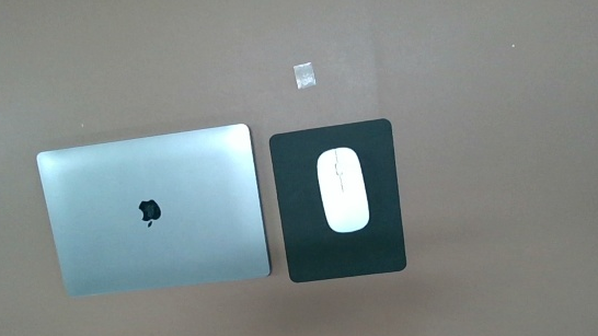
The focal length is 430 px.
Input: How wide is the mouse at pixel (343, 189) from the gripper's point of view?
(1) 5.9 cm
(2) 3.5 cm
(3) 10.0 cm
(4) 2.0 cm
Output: 1
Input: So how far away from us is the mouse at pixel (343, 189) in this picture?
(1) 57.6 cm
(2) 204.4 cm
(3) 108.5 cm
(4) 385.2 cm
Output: 1
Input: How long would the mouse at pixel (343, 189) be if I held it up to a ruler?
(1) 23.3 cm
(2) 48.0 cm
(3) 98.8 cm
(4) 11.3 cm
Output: 4
